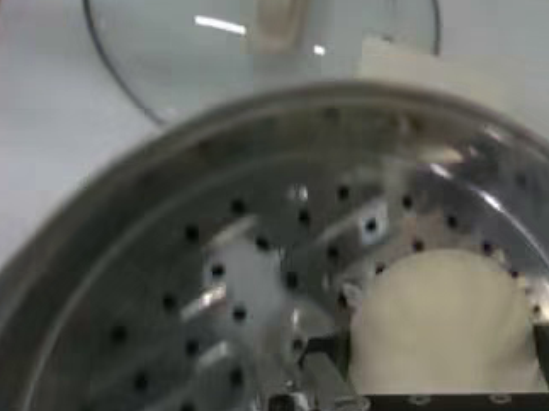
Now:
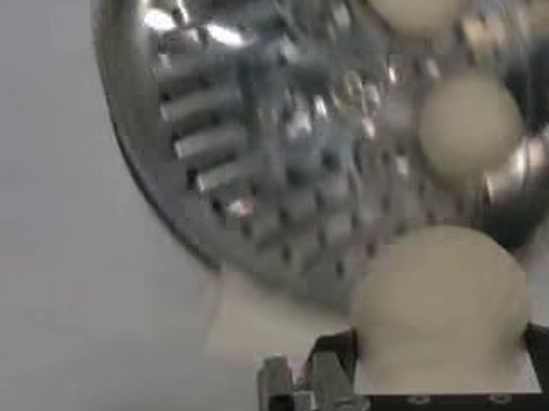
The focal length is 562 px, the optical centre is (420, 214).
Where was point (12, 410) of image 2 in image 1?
out of view
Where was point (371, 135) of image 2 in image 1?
out of view
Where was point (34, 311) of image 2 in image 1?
out of view
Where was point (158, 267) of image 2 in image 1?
out of view
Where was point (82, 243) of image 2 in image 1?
out of view
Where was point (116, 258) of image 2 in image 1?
out of view
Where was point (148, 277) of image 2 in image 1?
out of view
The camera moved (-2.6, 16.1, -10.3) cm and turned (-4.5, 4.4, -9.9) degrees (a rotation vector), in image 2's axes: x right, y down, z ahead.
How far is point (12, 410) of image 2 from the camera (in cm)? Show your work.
Match in image 1: out of view, so can't triangulate
Depth by eye ≈ 40.4 cm
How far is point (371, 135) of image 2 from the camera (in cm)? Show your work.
Match in image 1: out of view, so can't triangulate
Depth by eye ≈ 38.0 cm
